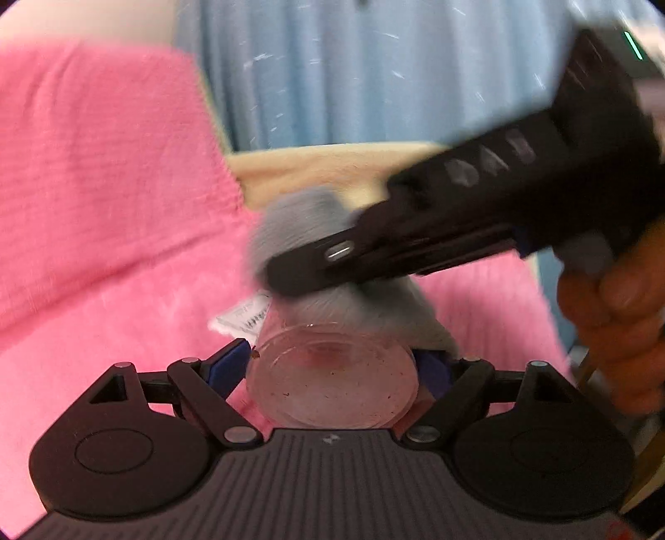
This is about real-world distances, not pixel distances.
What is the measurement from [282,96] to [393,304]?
75.0cm

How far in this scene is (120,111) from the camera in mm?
368

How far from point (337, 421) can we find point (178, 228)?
0.458 meters

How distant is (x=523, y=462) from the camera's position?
0.144ft

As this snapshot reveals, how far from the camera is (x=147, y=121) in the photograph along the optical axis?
0.424 meters

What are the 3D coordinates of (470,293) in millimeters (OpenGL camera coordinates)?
(152, -25, -313)

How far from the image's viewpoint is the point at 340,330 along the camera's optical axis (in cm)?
11.7

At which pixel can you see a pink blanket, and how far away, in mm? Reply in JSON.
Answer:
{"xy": [104, 249], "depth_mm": 345}

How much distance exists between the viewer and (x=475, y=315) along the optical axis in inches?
10.68

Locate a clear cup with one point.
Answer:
[331,374]

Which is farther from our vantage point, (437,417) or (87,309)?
(87,309)

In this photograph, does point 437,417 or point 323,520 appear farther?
point 437,417

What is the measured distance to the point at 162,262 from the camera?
412 millimetres

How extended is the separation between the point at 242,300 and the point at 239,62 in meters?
0.662

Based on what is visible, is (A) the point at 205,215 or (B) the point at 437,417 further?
(A) the point at 205,215

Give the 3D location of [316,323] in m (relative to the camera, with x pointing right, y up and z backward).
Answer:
(-0.006, -0.020, -0.117)

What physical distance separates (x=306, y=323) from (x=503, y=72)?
698 millimetres

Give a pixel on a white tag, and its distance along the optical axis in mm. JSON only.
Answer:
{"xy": [241, 318], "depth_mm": 269}

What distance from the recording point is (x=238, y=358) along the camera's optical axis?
0.121m

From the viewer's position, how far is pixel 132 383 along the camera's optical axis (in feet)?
0.240
